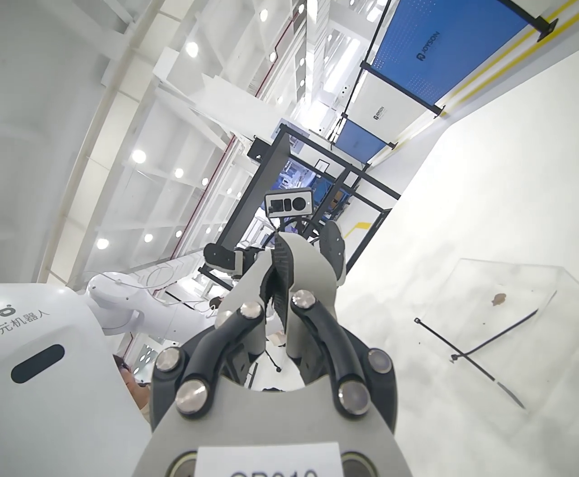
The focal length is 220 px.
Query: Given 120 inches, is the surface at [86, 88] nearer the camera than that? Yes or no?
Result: Yes
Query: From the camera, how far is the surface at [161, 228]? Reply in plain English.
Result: 136.2 inches, roughly.
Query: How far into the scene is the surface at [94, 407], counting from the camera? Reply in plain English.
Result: 11.5 inches or so.
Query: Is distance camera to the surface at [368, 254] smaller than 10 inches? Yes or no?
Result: No
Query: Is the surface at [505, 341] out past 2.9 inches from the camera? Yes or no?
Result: Yes
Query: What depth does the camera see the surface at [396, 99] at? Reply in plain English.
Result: Close to 72.0 inches.
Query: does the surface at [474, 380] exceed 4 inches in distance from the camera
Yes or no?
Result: Yes
